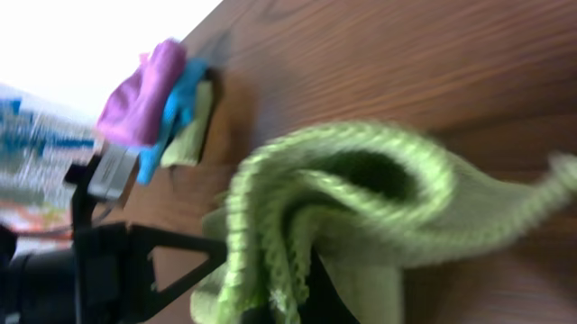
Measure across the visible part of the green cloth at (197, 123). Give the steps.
True size ~ 9.8 cm
Edges: (177, 164), (212, 95)
Size in pixels = sqrt((212 - 177)**2 + (164 - 95)**2) = 77 px
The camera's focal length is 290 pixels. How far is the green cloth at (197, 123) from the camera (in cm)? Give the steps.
Distance = focal length * true size / size in pixels = 290 * 9.8 / 77 = 36.9 cm
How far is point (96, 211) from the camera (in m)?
0.219
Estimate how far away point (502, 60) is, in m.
0.145
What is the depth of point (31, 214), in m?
0.922
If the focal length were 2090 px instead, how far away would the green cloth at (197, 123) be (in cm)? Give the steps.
Distance = focal length * true size / size in pixels = 2090 * 9.8 / 77 = 266.0 cm
